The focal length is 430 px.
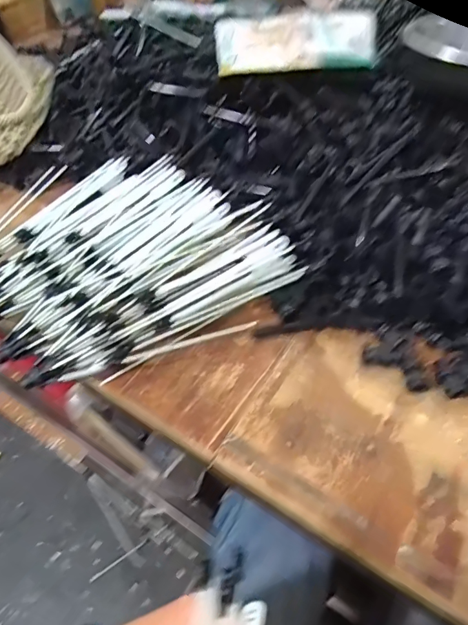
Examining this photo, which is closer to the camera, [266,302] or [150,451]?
[266,302]

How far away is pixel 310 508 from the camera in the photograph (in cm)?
36.1

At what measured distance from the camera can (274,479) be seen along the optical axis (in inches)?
14.86

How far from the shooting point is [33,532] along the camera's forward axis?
3.365ft

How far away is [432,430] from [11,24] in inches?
45.99

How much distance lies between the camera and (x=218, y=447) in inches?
15.62

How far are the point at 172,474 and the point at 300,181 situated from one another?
0.637 metres

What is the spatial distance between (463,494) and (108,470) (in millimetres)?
928

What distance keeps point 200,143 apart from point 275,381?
14.32 inches

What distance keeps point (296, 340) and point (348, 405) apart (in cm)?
8.7

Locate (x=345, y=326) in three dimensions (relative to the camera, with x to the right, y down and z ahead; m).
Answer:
(0.119, 0.015, 0.466)

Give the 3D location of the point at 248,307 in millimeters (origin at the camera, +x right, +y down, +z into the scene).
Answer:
(17, -6, 494)

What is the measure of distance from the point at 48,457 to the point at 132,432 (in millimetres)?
308

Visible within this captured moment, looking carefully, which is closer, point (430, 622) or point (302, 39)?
point (430, 622)

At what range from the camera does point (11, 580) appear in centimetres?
97.2

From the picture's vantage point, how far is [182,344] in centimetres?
46.0

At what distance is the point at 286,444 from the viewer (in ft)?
1.292

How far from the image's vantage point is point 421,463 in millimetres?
382

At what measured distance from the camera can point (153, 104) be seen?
25.70 inches

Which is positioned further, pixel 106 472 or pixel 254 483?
pixel 106 472

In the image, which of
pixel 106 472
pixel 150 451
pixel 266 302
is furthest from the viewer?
pixel 106 472

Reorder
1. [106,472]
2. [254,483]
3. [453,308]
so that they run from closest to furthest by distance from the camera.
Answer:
[254,483] → [453,308] → [106,472]

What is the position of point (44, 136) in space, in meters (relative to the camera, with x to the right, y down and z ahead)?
(-0.291, -0.270, 0.661)
